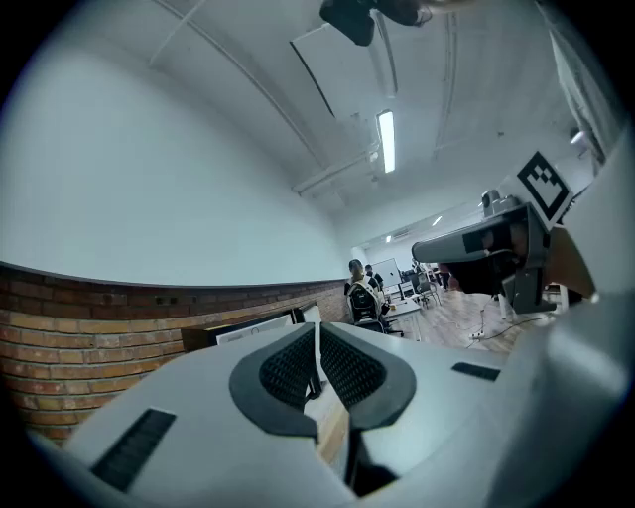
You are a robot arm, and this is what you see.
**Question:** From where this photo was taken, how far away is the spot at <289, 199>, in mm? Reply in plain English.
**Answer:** Seen from the camera, the spot at <289, 199> lies at a depth of 1799 mm.

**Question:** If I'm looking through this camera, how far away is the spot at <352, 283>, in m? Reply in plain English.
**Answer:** Measured from the camera, the spot at <352, 283> is 1.649 m away.

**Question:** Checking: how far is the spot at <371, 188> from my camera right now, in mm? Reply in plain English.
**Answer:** The spot at <371, 188> has a depth from the camera of 3042 mm.

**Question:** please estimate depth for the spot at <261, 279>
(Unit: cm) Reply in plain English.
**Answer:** Relative to the camera, the spot at <261, 279> sits at a depth of 99.3 cm.

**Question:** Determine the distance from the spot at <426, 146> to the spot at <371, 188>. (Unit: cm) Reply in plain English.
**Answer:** The straight-line distance between the spot at <426, 146> and the spot at <371, 188> is 139.0 cm.

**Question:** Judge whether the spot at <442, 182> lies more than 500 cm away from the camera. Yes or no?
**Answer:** no

